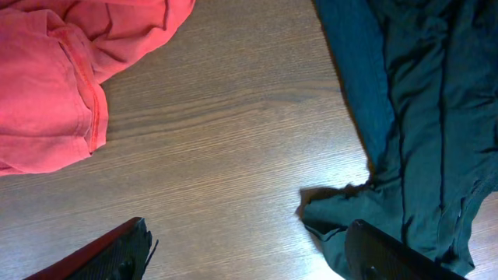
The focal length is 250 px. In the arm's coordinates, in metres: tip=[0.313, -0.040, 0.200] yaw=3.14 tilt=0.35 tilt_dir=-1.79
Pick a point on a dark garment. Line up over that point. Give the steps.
Dark garment: pixel (421, 101)
Where the gripper would land: (234, 152)
Offset right in the picture ≈ 0.209 m
Offset up in the picture ≈ 0.061 m
Picture right, in the arm's axes = (cos(yaw), sin(yaw)) = (cos(3.14), sin(3.14)) = (-1.000, 0.002)
Picture up, in the arm's axes = (-sin(yaw), cos(yaw)) = (-0.002, -1.000)
Move = offset right * picture right + offset up * picture up = 0.209 * (-1.000, 0.002) + 0.061 * (-0.002, -1.000) = (-0.209, -0.061) m
Target = tip + move = (0.313, -0.040) + (-0.209, -0.061) = (0.104, -0.101) m
Distance to move = sqrt((-0.209)^2 + (-0.061)^2) = 0.218 m
Lined up to begin with (within 0.02 m)? 0.218 >= 0.02, so no
